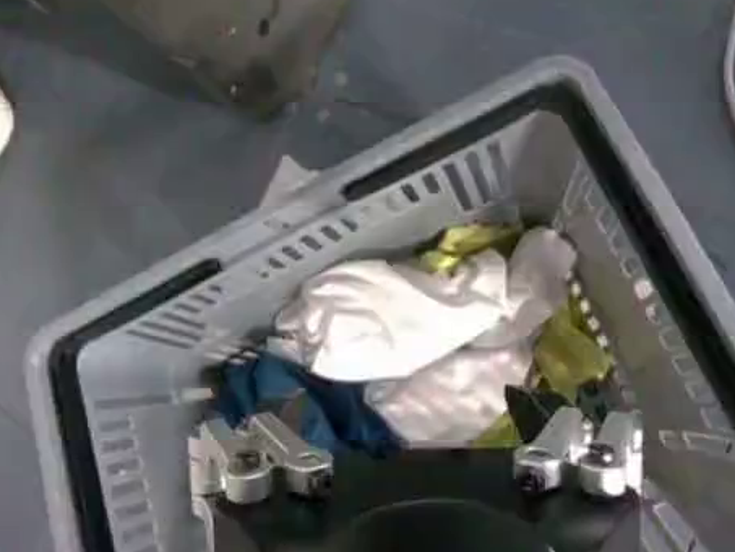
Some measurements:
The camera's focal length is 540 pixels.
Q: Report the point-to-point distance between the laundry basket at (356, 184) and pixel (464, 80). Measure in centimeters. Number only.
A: 27.0
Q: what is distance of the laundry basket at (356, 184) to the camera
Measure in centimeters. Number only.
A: 33.7
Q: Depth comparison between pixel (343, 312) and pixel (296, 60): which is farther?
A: pixel (296, 60)
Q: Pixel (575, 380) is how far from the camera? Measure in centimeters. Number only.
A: 41.3
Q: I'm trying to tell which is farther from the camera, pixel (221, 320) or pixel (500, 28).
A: pixel (500, 28)
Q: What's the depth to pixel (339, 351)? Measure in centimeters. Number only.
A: 40.6
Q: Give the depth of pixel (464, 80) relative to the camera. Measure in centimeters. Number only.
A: 54.2
